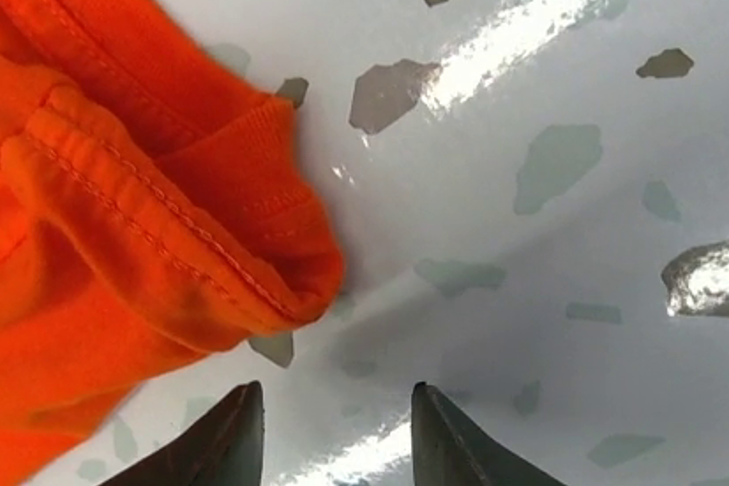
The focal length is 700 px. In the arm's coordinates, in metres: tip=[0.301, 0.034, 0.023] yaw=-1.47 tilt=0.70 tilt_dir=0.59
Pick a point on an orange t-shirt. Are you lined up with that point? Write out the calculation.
Orange t-shirt: pixel (32, 207)
Spot straight below the gripper: (359, 381)
Gap right in the picture ~ -0.070 m
Gap up in the picture ~ 0.040 m
Picture right, in the arm's axes = (cos(yaw), sin(yaw)) = (cos(-1.47), sin(-1.47)) = (0.101, -0.995)
Picture up, in the arm's axes = (-sin(yaw), cos(yaw)) = (0.995, 0.101)
Move = gap right * picture right + gap up * picture up = -0.070 * (0.101, -0.995) + 0.040 * (0.995, 0.101) = (0.033, 0.074) m
Target = tip + move = (0.301, 0.034) + (0.033, 0.074) = (0.334, 0.108) m
Distance to move = sqrt(0.033**2 + 0.074**2) = 0.081 m
Lined up (within 0.02 m)? 0.081 >= 0.02, so no
